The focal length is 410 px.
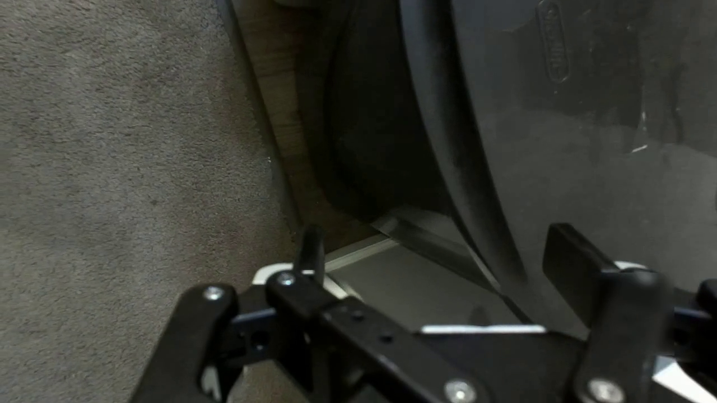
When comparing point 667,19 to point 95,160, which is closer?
point 667,19

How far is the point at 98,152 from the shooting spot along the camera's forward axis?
653mm

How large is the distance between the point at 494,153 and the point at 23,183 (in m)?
0.707

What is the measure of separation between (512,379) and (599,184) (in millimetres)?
195

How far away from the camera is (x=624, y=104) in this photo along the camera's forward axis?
0.773 feet

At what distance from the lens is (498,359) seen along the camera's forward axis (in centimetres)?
8.8

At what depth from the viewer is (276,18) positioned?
735mm

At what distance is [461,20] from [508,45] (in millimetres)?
29

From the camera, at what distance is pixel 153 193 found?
2.248 ft

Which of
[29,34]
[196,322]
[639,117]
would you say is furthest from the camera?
[29,34]

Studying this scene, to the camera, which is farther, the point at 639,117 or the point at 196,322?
the point at 639,117

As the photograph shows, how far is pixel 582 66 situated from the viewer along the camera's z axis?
0.734 ft

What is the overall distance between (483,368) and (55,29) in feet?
2.558

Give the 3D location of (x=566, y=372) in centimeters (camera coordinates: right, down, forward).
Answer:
(4.2, 3.5, 8.4)

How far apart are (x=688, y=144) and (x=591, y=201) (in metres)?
0.083

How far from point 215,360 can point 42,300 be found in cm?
73.2

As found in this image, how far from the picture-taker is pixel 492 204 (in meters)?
0.231

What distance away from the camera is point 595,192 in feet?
0.784

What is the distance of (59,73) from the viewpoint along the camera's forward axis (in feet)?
2.055

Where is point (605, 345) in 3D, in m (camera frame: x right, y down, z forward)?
(0.049, 0.029, 0.082)

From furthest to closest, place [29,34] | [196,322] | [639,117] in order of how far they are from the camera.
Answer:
[29,34]
[639,117]
[196,322]

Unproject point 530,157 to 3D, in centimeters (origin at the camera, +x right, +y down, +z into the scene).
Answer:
(9.3, -2.5, 22.4)

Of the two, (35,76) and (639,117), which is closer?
(639,117)
